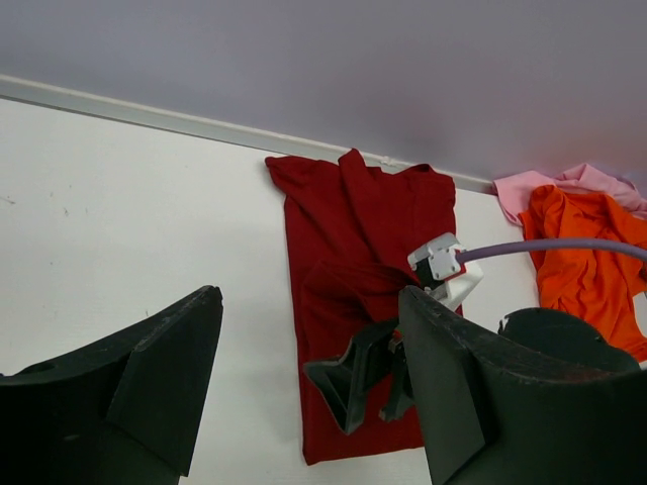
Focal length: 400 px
the spot at [309, 422] distance from viewpoint:
409mm
the spot at [434, 44] distance from viewpoint:
455mm
the spot at [207, 322] distance from viewpoint:
133mm
the spot at [276, 330] distance from viewpoint:
447mm
the spot at [487, 439] distance from viewpoint:
70mm
